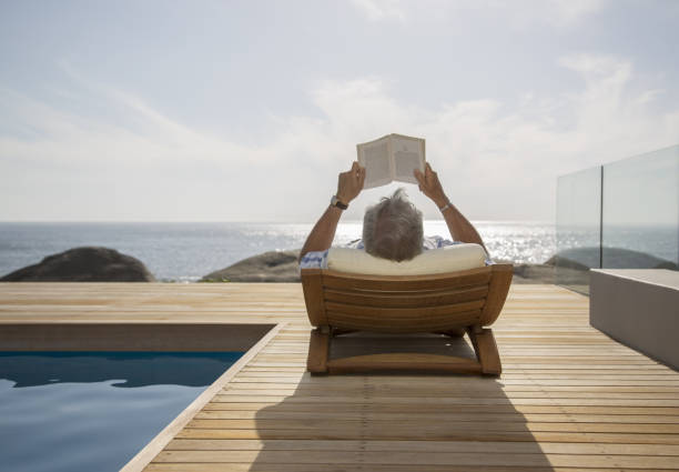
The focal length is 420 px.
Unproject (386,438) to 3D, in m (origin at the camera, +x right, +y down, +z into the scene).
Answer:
(0.17, 0.73, 1.51)

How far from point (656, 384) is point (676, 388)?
0.08 metres

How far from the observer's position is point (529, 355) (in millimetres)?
2607

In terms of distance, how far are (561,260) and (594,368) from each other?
3772 mm

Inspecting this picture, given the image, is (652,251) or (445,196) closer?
(445,196)

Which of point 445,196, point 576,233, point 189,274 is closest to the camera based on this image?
point 445,196

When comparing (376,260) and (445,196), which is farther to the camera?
(445,196)

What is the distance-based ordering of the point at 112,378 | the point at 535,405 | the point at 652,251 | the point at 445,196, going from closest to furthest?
the point at 535,405 < the point at 445,196 < the point at 112,378 < the point at 652,251

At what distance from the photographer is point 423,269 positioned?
6.56 ft

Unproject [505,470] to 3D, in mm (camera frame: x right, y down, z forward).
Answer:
(509, 719, 1284)

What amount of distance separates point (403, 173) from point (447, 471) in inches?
69.1

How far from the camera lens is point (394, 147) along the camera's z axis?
262cm

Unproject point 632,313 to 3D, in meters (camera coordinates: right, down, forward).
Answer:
(1.96, 0.52, 2.79)

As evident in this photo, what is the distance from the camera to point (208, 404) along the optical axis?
1.81 metres

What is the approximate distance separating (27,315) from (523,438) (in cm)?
417

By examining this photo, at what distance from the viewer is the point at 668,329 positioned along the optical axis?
2430 millimetres

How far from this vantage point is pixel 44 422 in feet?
7.91

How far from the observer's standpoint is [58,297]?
4820mm

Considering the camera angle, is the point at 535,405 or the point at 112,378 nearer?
the point at 535,405

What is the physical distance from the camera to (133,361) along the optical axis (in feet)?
11.1

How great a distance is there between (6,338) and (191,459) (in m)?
3.16

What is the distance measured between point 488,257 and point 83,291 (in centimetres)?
501

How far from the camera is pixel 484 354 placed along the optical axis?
2215 mm
